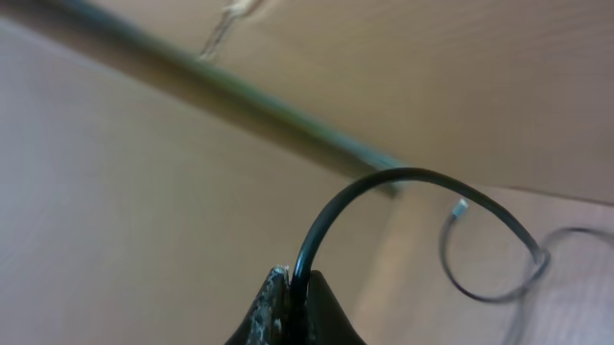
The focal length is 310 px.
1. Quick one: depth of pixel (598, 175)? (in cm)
33.9 centimeters.
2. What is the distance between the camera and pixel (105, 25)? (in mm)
409 millimeters.
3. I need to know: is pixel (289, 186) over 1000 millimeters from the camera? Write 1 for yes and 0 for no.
0
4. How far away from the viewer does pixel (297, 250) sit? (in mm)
569 millimeters.
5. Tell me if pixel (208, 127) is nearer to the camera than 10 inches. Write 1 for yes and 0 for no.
0
